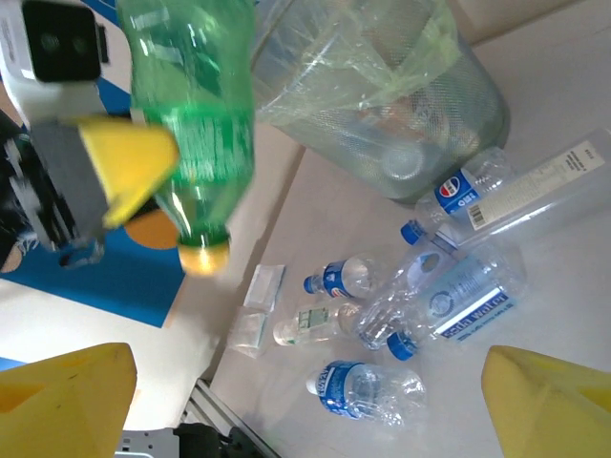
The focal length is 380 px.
**Splitting the picture with one vertical line so the Pocari Sweat bottle @ <355, 390> and the green bottle @ <189, 45> land on different sides, which side gets the Pocari Sweat bottle @ <355, 390>: right or left?**
Right

**If a printer prints this photo starting from its top edge, which of the green bottle @ <189, 45> or the Pocari Sweat bottle @ <355, 390> gets printed first?**
The green bottle

**From the camera's view, is the claim 'the green bottle @ <189, 45> is not right of the Pocari Sweat bottle @ <355, 390>' mistaken?**
No

**If someone denied that the green bottle @ <189, 45> is farther from the camera than the Pocari Sweat bottle @ <355, 390>, would they be wrong or right?**
Right

**Suppose a radar at the camera lens pinged once. Would the echo off the green bottle @ <189, 45> arrive after the echo off the Pocari Sweat bottle @ <355, 390>?**
No

